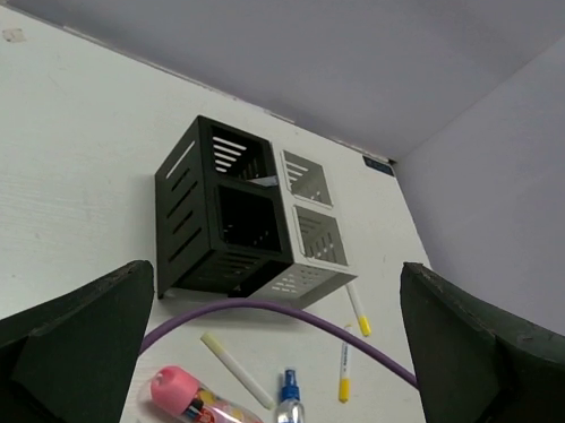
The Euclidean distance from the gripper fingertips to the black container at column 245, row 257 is 0.337 m.
